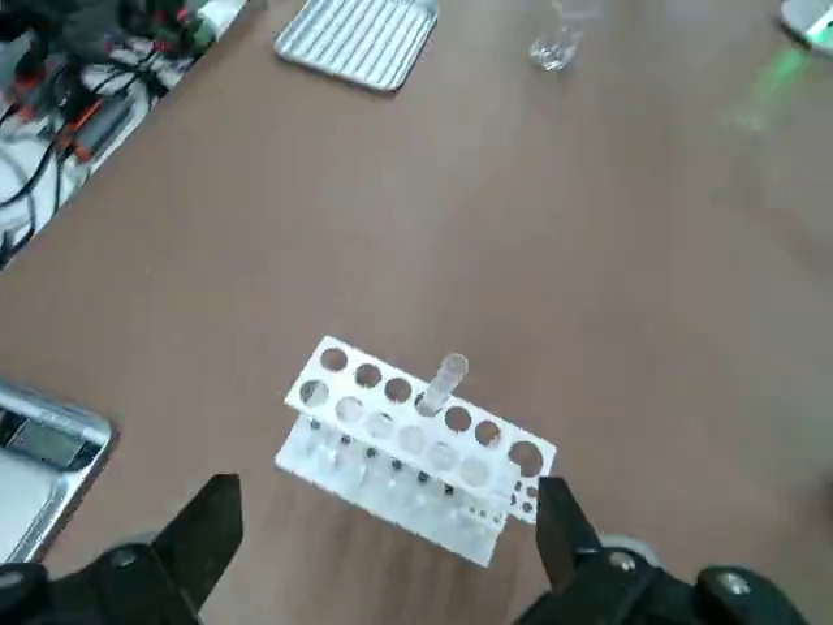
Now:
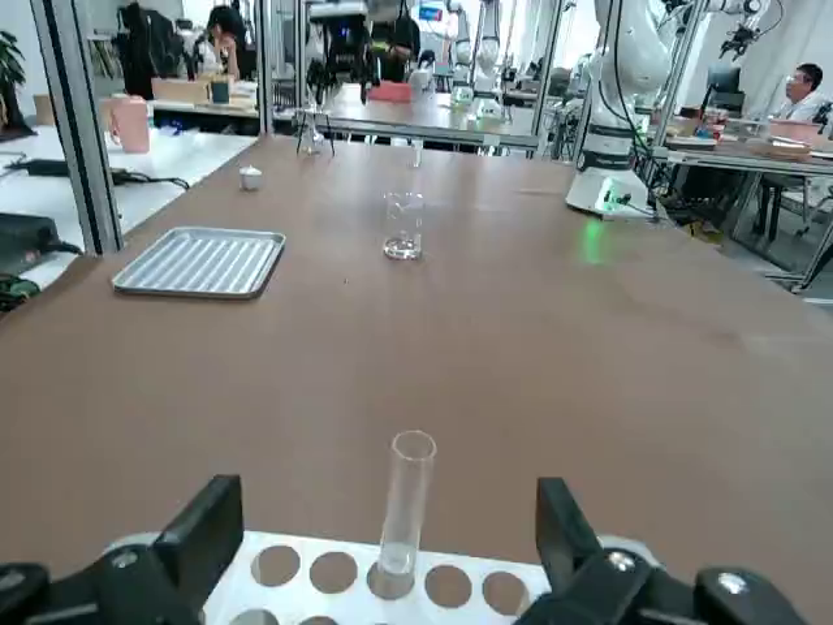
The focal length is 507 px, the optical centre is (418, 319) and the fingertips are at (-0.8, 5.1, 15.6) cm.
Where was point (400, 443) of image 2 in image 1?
[448, 361]
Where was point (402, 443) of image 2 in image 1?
[449, 361]
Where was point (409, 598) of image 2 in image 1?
[436, 418]
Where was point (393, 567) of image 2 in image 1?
[431, 400]
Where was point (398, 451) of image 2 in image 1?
[445, 364]
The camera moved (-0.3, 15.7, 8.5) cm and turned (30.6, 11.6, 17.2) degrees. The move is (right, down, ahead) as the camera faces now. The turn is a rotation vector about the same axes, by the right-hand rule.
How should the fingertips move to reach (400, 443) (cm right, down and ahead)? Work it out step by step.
Same point in image 1: (448, 361)
Lens distortion: small
Without the rotation = (448, 361) rotated by (-30.6, -11.6, -17.2) degrees = (400, 679)
Shift in y = 679 − 443 = 236 px
Pixels from centre = 679 − 319 = 360 px
Depth = (focal length × move down − pixels from centre × move ahead) ÷ shift = (507 × 15.7 − 360 × 8.5) ÷ 236 = (7959.9 − 3060) ÷ 236 = 4899.9 ÷ 236 = 20.8 cm
Right of the camera = (x − centre x) × depth ÷ focal length = (400 − 418) × 20.8 ÷ 507 = -0.7 cm
Down from the camera = (y − centre y) × depth ÷ focal length = (443 − 319) × 20.8 ÷ 507 = 5.1 cm
From the fingertips = (right, down, depth) − fingertips = (-0.7, 5.1, 20.8) − (-0.8, 5.1, 15.6) = (0.1, 0.0, 5.2) cm
Between the fingers? no
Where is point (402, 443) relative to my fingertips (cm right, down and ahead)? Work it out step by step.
Same point in image 1: (449, 361)
Lens distortion: small
Without the rotation = (449, 361) rotated by (-30.6, -11.6, -17.2) degrees = (402, 678)
Shift in y = 678 − 443 = 235 px
Pixels from centre = 678 − 319 = 359 px
Depth = (focal length × move down − pixels from centre × move ahead) ÷ shift = (507 × 15.7 − 359 × 8.5) ÷ 235 = (7959.9 − 3051.5) ÷ 235 = 4908.4 ÷ 235 = 20.9 cm
Right of the camera = (x − centre x) × depth ÷ focal length = (402 − 418) × 20.9 ÷ 507 = -0.7 cm
Down from the camera = (y − centre y) × depth ÷ focal length = (443 − 319) × 20.9 ÷ 507 = 5.1 cm
From the fingertips = (right, down, depth) − fingertips = (-0.7, 5.1, 20.9) − (-0.8, 5.1, 15.6) = (0.1, 0.0, 5.3) cm
Between the fingers? no
